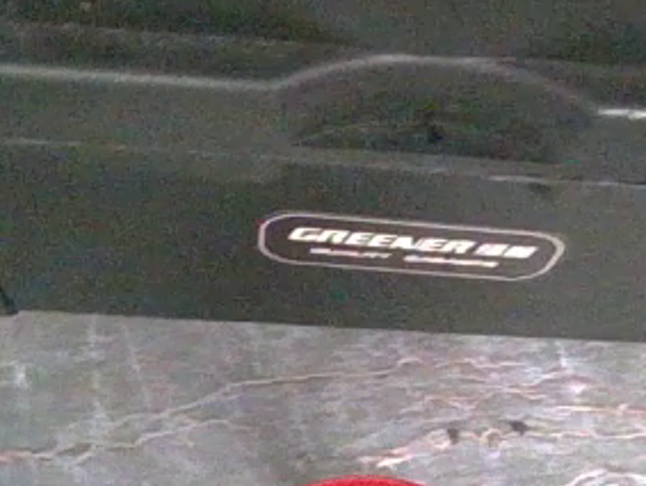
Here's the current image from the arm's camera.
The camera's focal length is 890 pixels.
what is distance of the surface at 229,441 to the camera
Round it.
roughly 21 centimetres
Camera distance of the surface at 265,322? Round it.
roughly 21 centimetres
Of the two, the surface at 51,46 and the surface at 421,347, which one is farther back?
the surface at 421,347
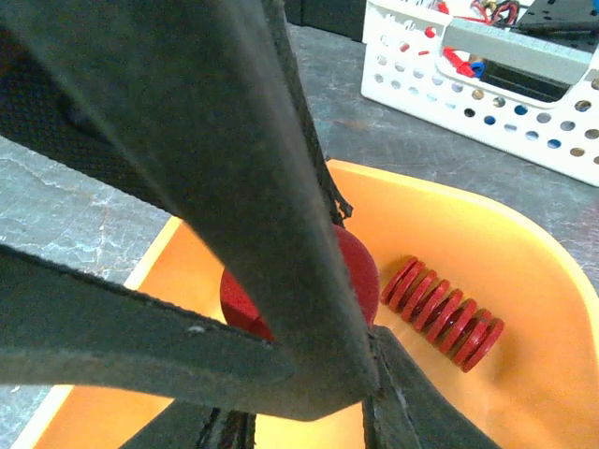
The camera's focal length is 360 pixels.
what is distance of the surface at 465,382 to the camera
Round it.
roughly 17 centimetres
Camera distance of the surface at 149,244? Round it.
roughly 21 centimetres
Of the two, the surface at 210,54 and the surface at 298,32, which one is farther back?
the surface at 298,32
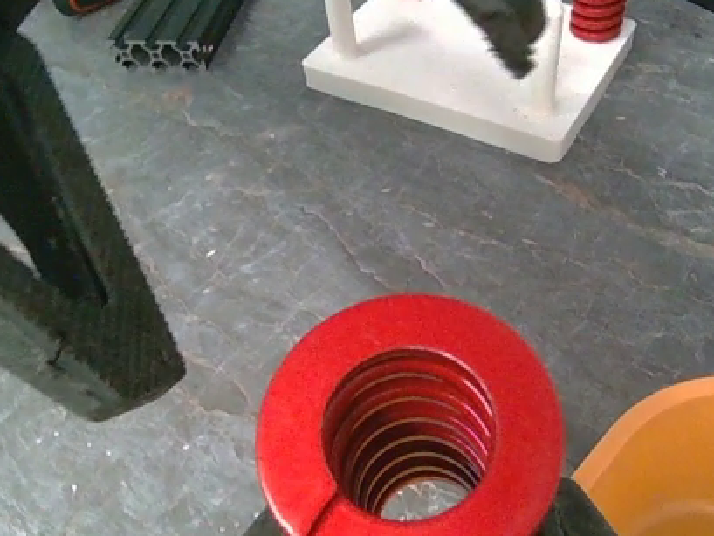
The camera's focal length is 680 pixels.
what is distance of the surface at 664,175 to the camera
Round it.
roughly 32 centimetres
Camera distance of the surface at 322,241? Round it.
roughly 32 centimetres
Of the two, the surface at 512,0 and the surface at 685,227, which one is farther back?
the surface at 685,227
